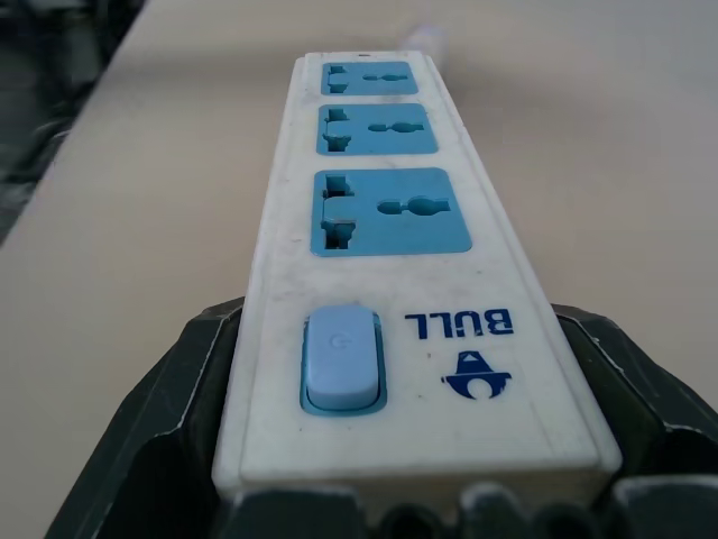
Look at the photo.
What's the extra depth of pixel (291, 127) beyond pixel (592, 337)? 5.4 cm
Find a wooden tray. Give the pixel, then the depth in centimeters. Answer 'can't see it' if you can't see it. can't see it
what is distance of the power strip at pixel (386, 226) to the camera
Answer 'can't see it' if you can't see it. 9.1 cm
